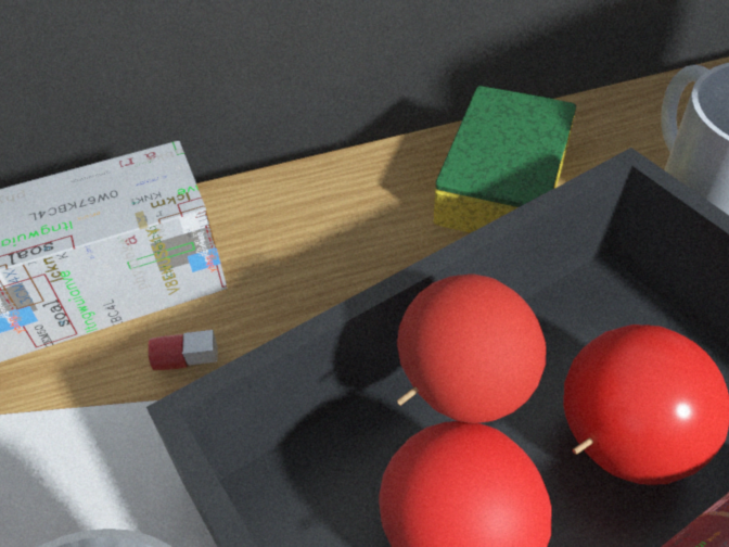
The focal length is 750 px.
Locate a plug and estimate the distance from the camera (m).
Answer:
(182, 350), 0.421 m

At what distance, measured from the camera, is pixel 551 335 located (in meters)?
0.44

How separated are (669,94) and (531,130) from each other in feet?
0.30

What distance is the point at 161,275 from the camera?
0.44 m

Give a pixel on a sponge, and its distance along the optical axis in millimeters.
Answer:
(501, 157), 487 millimeters

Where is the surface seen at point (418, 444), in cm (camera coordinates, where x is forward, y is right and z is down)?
(32.1, 2.3, 7.3)

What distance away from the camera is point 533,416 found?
402 millimetres

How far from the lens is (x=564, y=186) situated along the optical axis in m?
0.41

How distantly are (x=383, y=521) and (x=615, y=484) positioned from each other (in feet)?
0.42

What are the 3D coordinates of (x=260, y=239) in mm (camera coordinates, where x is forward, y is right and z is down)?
(500, -69, -23)

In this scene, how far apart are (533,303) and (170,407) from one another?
0.23 m

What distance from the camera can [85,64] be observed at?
516 millimetres

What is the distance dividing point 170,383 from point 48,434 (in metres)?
0.07

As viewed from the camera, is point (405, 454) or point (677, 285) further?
point (677, 285)

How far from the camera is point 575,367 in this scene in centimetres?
36.0

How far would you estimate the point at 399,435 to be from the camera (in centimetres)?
39.7

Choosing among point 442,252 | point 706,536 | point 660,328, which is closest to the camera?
point 706,536

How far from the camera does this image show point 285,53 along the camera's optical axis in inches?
22.05

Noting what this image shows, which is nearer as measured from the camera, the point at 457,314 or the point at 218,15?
the point at 457,314

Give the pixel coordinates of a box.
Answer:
(79, 251)
